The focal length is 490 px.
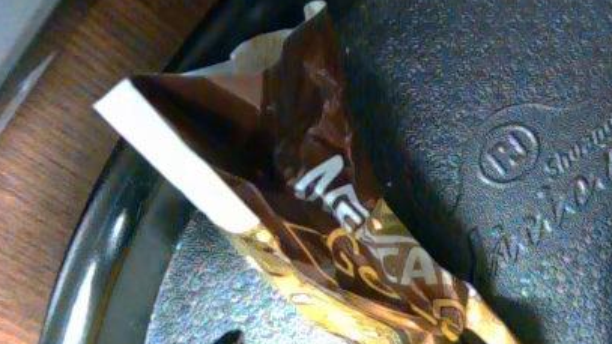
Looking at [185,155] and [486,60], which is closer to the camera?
[185,155]

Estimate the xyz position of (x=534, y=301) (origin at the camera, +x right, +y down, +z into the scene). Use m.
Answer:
(0.059, 0.033, 0.119)

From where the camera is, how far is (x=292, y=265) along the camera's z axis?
7.8cm

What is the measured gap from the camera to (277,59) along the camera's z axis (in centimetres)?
8.0

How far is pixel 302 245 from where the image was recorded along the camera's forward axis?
0.08 metres

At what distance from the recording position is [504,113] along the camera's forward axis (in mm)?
100

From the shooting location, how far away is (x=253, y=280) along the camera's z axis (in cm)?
11.3

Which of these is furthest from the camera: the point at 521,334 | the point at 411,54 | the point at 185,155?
the point at 521,334

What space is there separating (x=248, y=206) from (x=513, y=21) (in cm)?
6.4

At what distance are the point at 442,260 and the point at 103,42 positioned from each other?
85 millimetres

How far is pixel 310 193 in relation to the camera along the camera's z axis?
8.4cm

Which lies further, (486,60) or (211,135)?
(486,60)

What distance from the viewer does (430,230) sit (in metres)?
0.11

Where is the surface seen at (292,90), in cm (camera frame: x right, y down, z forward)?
(-0.2, -1.3, 8.1)

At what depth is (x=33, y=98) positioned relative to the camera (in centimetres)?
9.8

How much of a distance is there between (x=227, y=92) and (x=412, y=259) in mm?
49

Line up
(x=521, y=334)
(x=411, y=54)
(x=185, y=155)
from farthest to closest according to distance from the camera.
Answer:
(x=521, y=334), (x=411, y=54), (x=185, y=155)

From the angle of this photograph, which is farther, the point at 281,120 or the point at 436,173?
the point at 436,173

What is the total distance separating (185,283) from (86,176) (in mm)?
31

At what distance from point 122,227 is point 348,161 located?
0.04m

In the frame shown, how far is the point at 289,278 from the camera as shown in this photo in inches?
3.25

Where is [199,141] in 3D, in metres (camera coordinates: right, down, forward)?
(-0.015, -0.004, 0.072)

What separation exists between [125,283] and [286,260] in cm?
4.4
